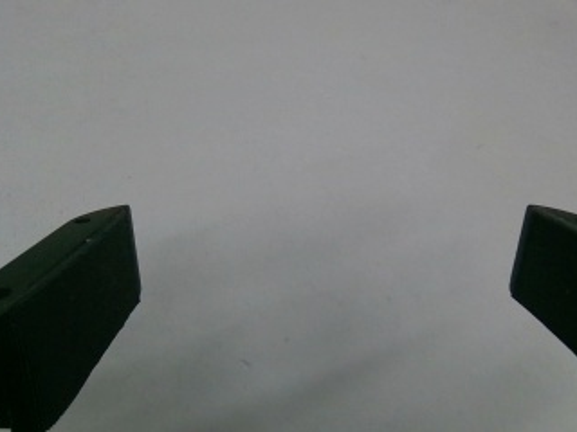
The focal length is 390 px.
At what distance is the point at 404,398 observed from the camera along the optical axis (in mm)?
118

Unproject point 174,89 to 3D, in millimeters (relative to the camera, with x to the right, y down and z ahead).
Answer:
(-52, -57, 178)

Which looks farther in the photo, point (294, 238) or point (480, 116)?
point (480, 116)

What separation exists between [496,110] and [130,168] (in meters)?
0.181

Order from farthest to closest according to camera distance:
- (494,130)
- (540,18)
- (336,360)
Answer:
1. (540,18)
2. (494,130)
3. (336,360)

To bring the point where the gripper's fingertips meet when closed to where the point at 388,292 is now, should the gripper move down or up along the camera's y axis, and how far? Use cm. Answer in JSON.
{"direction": "down", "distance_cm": 2.5}

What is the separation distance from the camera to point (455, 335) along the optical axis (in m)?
0.131

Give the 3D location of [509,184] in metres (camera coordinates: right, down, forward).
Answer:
(0.100, -0.014, 0.173)

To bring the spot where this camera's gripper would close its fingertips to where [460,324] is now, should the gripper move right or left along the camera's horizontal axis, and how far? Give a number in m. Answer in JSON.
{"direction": "right", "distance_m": 0.047}

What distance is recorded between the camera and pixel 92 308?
7.4 cm

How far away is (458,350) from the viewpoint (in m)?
0.128

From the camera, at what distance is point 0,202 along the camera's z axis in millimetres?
136

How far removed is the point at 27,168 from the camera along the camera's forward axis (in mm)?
145

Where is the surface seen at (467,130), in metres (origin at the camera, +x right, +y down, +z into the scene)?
(0.088, -0.042, 0.190)

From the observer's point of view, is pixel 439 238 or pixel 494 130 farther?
pixel 494 130

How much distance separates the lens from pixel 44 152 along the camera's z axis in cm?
15.0

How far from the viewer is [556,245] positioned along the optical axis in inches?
3.16

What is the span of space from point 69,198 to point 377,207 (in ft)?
0.375

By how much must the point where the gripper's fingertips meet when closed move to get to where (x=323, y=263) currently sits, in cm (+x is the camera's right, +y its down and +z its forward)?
(0.0, 1.5, 2.8)

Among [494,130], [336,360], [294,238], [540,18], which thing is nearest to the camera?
[336,360]

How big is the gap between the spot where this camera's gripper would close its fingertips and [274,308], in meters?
0.037

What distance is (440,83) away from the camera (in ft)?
0.684

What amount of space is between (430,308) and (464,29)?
0.647 ft

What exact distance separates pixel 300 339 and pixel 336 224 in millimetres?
46

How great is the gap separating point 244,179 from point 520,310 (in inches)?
4.48

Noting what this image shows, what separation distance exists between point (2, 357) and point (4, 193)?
0.104m

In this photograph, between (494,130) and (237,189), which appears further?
(494,130)
